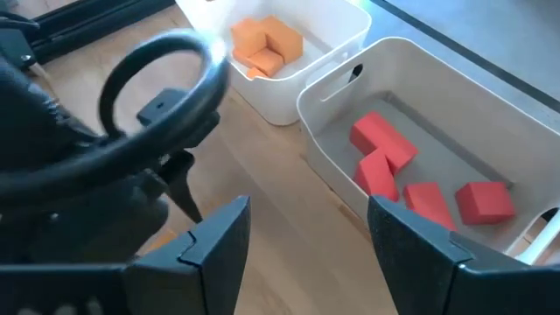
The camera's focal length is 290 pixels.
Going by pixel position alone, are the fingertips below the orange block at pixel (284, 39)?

yes

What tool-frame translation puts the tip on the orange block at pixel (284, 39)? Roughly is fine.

left 1 cm; up 7 cm; forward 29 cm

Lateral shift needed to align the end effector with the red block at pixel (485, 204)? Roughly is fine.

right 16 cm

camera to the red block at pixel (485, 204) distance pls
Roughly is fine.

24 cm

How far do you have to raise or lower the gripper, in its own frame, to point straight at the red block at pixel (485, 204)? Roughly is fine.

down 6 cm

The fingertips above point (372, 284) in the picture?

yes

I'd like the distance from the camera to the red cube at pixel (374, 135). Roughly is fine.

28 cm

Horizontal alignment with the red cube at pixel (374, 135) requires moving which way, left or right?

right

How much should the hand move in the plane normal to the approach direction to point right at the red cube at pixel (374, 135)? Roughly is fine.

right 8 cm; down 2 cm

